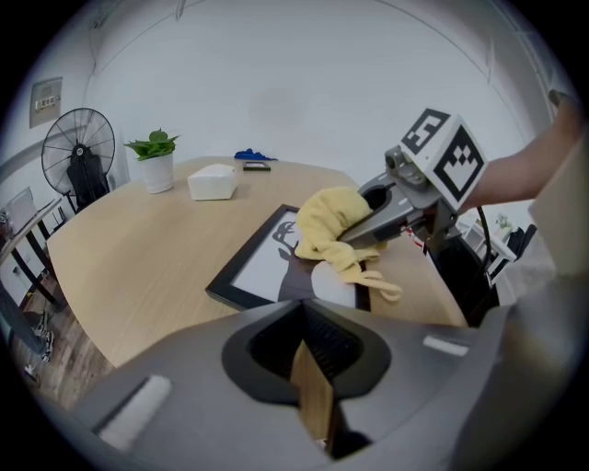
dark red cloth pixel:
no dark red cloth visible
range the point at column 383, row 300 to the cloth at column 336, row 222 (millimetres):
109
